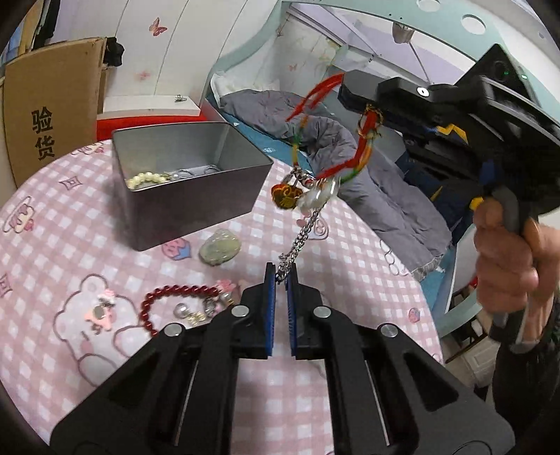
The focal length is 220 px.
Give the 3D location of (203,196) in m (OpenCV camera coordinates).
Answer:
(-0.063, -0.025, 0.168)

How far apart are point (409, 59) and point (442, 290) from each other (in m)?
1.76

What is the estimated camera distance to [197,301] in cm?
15.3

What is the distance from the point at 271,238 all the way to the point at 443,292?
0.96 meters

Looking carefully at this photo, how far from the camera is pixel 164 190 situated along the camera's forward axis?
0.437 feet

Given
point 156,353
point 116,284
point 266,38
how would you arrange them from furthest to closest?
point 266,38 → point 116,284 → point 156,353

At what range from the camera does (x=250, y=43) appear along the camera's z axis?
1143 mm

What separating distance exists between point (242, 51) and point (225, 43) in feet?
0.50

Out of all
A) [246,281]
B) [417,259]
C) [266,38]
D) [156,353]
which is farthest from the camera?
[266,38]

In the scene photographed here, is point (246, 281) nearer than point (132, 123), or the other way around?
point (246, 281)

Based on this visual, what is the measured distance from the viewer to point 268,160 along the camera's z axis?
0.21m

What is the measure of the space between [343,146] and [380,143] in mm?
894

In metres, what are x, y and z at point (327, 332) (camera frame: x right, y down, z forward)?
(0.017, 0.038, 0.071)

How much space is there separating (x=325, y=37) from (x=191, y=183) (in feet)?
6.87

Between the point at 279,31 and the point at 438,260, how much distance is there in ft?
6.11

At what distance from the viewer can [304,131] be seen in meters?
1.11

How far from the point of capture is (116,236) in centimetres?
15.2

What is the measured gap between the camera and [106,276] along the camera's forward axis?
0.415 feet

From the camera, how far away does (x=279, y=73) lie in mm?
1504

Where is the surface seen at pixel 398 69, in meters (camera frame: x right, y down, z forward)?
(1.018, -1.328, 1.266)

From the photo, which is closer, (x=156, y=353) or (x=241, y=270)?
(x=156, y=353)

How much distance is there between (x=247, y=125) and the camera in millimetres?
1133

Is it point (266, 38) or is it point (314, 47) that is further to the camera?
point (314, 47)
